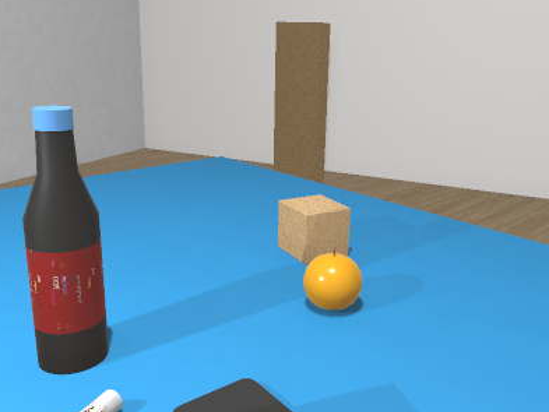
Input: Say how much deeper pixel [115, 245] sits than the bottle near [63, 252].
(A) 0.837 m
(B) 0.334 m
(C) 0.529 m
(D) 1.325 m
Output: (B)
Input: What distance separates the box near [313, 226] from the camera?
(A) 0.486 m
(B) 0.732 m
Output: (B)
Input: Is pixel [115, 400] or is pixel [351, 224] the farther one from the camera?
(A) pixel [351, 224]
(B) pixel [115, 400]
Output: (A)
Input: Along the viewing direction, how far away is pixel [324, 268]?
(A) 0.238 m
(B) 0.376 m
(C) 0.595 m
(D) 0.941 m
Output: (C)
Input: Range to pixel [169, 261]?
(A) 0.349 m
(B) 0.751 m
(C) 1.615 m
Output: (B)
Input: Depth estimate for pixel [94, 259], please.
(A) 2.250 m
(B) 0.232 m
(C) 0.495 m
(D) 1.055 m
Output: (C)
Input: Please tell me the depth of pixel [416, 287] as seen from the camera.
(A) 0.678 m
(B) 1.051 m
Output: (A)
